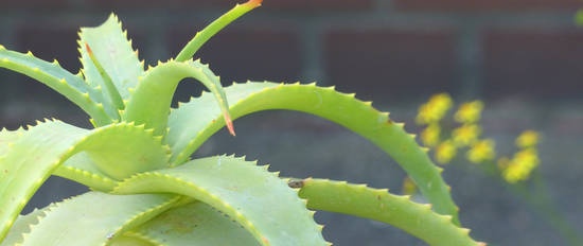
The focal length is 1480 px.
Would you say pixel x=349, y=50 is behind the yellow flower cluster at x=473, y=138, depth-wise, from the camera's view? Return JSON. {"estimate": true}
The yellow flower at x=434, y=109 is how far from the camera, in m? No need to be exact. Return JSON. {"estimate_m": 1.7}
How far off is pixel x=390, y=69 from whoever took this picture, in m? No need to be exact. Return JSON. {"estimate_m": 2.3}
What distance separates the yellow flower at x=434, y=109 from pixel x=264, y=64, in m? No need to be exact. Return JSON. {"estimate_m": 0.7}
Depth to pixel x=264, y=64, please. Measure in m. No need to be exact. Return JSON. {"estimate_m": 2.3}
